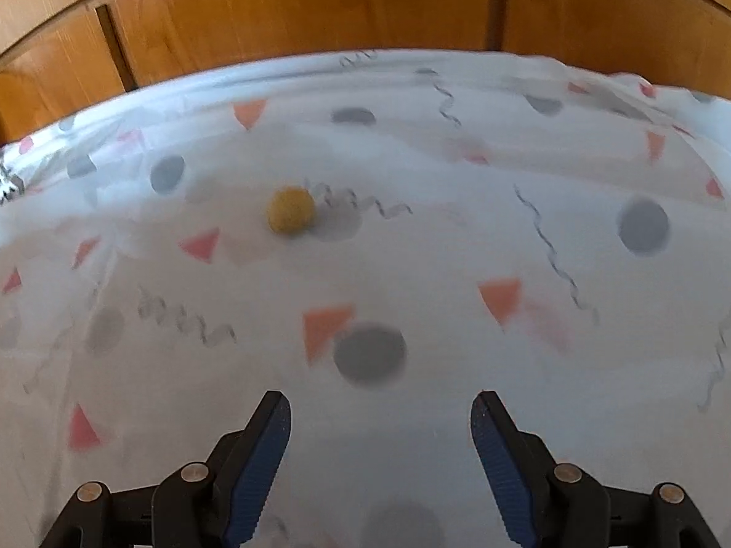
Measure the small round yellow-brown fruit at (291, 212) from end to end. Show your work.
True size ≈ 2.6 cm
Edges: (291, 186), (291, 234)
Size in the image = 234 − 186 = 48 px
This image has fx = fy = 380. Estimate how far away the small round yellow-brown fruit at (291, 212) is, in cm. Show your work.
Distance from the camera = focal length × true size ÷ size in the image = 380 × 2.6 ÷ 48 = 20.6 cm
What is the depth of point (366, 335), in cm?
16.6
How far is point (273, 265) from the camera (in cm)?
19.2
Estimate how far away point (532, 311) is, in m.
0.17
